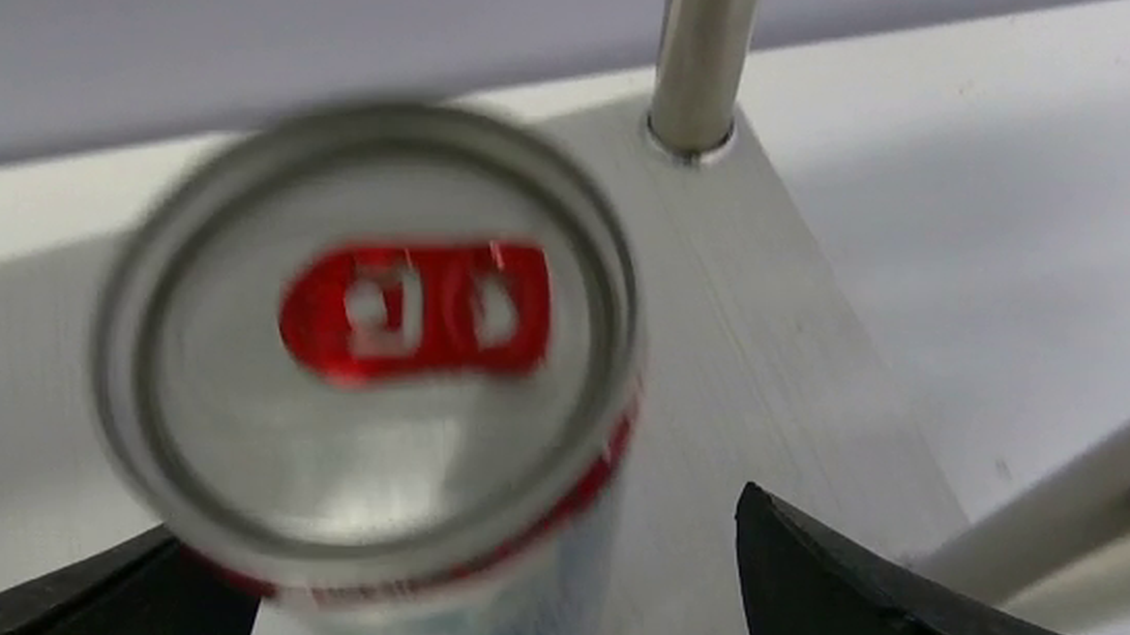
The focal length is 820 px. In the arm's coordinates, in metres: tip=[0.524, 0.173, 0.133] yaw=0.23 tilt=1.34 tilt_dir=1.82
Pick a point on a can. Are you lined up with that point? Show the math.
Can: at (367, 356)
Where the gripper would land if it went straight down: (499, 510)
Error right in the image ≈ -0.001 m
Error up in the image ≈ -0.015 m (measured in the arm's xy plane; from this camera angle, the point appears above the landing spot)
Image right, in the arm's axes = (cos(yaw), sin(yaw)) = (cos(0.23), sin(0.23)) = (0.974, 0.228)
Image up, in the arm's axes = (-sin(yaw), cos(yaw)) = (-0.228, 0.974)
Move = error right * image right + error up * image up = -0.001 * (0.974, 0.228) + (-0.015) * (-0.228, 0.974) = (0.002, -0.015) m
Target = tip + move = (0.524, 0.173) + (0.002, -0.015) = (0.526, 0.158) m
Distance to move = sqrt(0.002^2 + (-0.015)^2) = 0.015 m
Lined up (within 0.02 m)? 0.015 < 0.02, so yes
